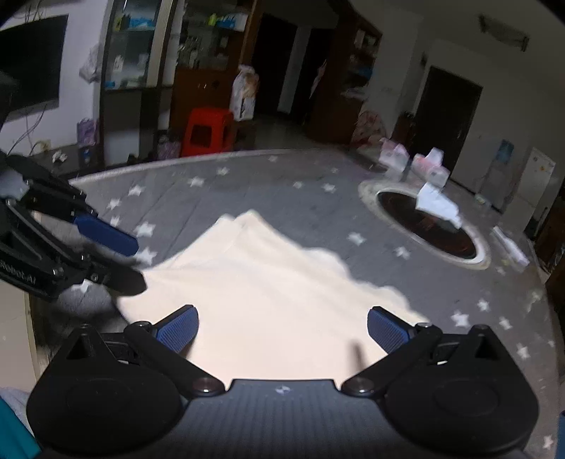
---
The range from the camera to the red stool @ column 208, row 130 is one hundred eighty centimetres.
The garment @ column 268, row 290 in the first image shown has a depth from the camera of twenty centimetres.
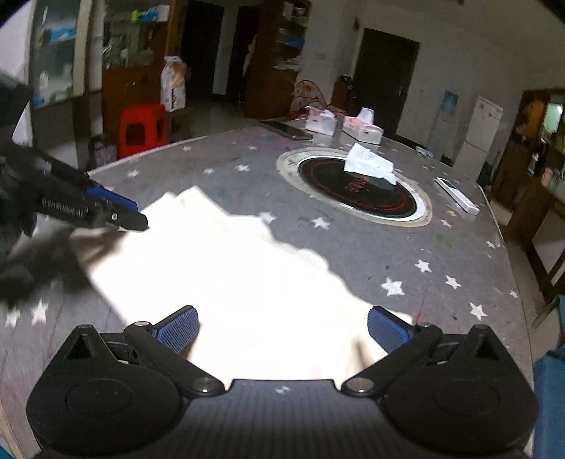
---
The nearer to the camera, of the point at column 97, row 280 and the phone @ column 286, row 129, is the point at column 97, row 280.
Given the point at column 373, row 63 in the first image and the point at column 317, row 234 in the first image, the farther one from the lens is the point at column 373, row 63 in the first image.
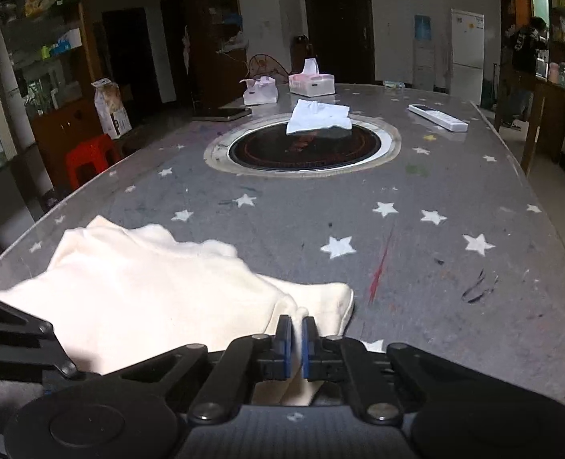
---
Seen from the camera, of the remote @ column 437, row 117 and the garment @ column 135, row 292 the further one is the remote.
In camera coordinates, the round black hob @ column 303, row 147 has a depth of forty-three centimetres.
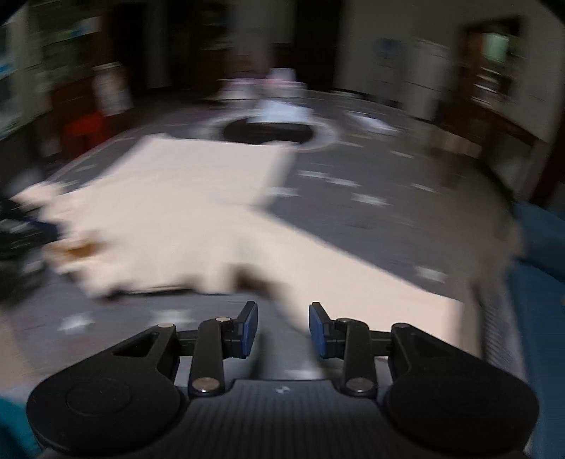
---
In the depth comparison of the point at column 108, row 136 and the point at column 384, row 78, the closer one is the point at column 108, row 136.
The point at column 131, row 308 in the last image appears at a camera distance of twenty centimetres.
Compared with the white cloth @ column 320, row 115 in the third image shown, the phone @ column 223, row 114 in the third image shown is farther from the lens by ten centimetres.
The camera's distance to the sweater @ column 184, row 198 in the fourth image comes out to thirty-one centimetres.
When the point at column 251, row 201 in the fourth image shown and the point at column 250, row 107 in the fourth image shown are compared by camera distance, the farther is the point at column 250, row 107 in the fourth image shown.
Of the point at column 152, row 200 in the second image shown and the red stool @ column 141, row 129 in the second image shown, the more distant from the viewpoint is the red stool @ column 141, row 129 in the second image shown.
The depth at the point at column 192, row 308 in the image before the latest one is seventeen centimetres.
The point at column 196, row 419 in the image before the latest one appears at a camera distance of five centimetres.
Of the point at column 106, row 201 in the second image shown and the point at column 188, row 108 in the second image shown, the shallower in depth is the point at column 106, row 201 in the second image shown.
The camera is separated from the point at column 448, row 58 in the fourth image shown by two hundred eighty-seven centimetres.
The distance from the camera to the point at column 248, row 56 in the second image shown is three hundred nineteen centimetres.
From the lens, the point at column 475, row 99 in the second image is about three hundred centimetres away.
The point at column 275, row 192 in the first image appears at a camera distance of thirty-eight centimetres.
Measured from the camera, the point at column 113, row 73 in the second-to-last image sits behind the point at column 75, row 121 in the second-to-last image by one hundred seventy-seven centimetres.
